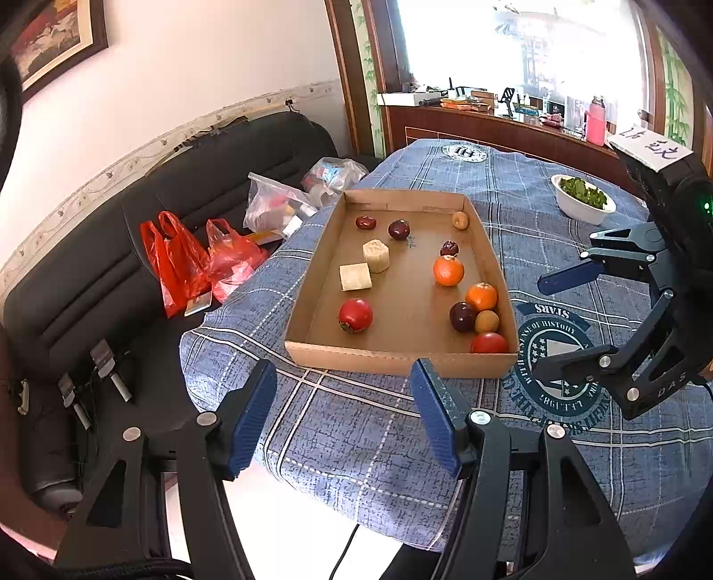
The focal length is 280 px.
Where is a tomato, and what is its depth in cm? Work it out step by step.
Location: (355, 312)
Endpoints: (355, 298), (355, 333)
Span in the image = 333 - 298 = 35 px
Physical span ≈ 3.2 cm
Depth = focal length × physical span / span in the image = 280 × 3.2 / 35 = 25.6 cm
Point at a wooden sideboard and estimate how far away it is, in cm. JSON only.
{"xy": [404, 123], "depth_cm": 108.1}
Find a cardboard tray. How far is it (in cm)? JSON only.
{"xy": [412, 327], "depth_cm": 26.3}
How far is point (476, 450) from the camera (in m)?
0.063
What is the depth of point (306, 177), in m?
1.064
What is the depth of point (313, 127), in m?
1.170
